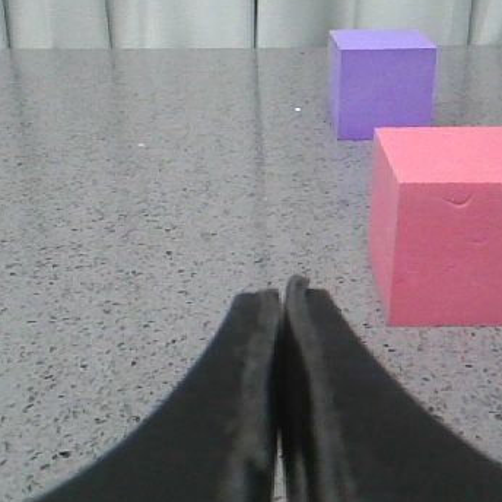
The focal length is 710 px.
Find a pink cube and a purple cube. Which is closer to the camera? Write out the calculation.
Pink cube: at (464, 197), depth ≈ 25.0 cm
Purple cube: at (381, 66), depth ≈ 44.4 cm
Comparison: 25.0 < 44.4
Answer: pink cube
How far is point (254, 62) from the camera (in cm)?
65.8
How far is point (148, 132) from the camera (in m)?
0.480
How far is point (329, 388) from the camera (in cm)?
8.5
